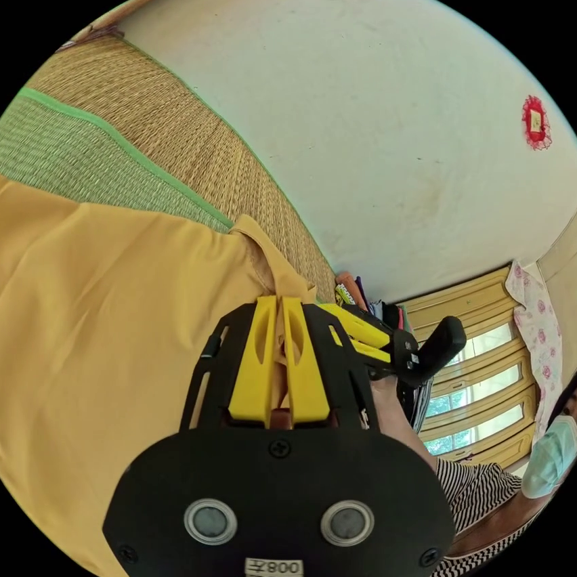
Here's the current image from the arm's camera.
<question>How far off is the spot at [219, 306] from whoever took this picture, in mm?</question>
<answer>The depth is 183 millimeters.</answer>
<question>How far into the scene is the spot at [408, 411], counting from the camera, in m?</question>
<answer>About 0.971 meters from the camera.</answer>
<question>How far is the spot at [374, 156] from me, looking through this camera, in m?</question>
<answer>About 0.460 meters.</answer>
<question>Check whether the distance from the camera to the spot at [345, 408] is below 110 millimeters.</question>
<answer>yes</answer>
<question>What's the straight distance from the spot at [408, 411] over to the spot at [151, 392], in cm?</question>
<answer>~146.7 centimeters</answer>
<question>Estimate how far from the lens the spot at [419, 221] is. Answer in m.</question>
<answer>Close to 0.729 meters.</answer>
